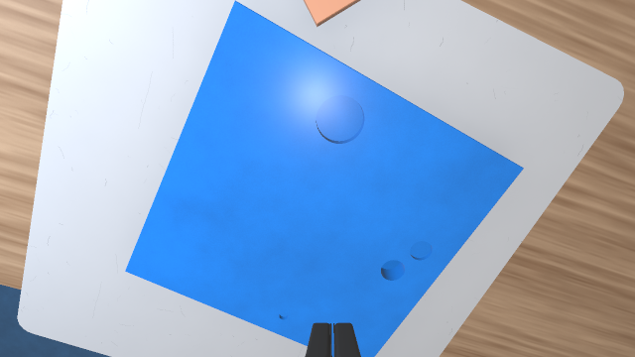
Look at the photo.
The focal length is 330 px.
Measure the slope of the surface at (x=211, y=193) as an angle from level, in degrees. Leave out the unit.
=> 0
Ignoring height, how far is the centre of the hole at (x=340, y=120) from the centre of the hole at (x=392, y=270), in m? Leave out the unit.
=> 0.12
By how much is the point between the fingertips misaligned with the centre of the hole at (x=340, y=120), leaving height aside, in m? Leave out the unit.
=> 0.10
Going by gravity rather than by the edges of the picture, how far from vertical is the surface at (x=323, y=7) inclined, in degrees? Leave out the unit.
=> 90
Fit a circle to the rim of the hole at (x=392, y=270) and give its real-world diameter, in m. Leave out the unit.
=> 0.02
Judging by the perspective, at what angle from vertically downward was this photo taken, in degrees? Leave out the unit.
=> 20
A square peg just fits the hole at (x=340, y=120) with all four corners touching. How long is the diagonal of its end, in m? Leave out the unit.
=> 0.03
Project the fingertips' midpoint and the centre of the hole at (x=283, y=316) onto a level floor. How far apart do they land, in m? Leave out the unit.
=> 0.06
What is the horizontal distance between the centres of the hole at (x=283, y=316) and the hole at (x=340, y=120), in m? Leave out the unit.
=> 0.16
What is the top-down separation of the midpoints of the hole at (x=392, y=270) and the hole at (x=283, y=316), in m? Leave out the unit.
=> 0.09
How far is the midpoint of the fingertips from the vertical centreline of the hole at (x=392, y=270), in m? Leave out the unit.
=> 0.05
